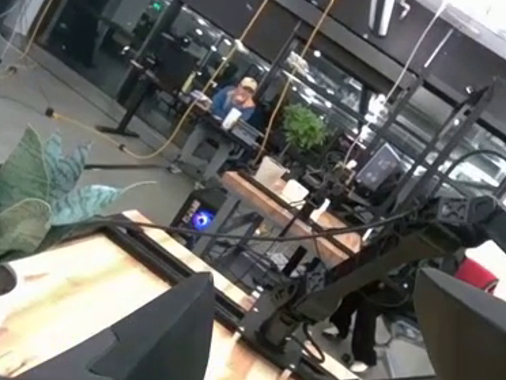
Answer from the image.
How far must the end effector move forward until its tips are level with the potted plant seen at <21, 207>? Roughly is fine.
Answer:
9in
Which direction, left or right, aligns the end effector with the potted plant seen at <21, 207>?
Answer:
Left
